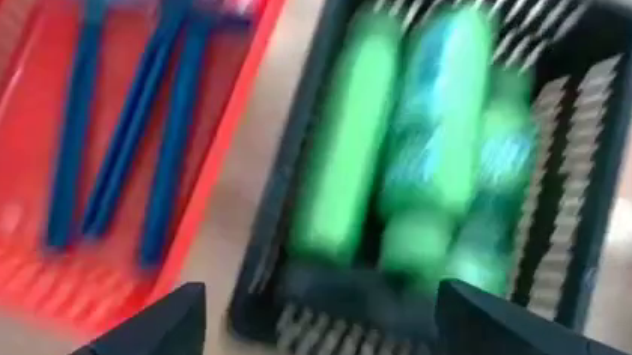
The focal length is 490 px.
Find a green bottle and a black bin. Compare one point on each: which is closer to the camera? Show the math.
Green bottle: at (346, 137), depth ~ 17.6 cm
Black bin: at (343, 322), depth ~ 20.3 cm
Depths: 17.6 < 20.3
Closer to the camera: green bottle
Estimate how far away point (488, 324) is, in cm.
8.9
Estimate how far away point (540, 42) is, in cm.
19.5
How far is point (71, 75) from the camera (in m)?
0.198
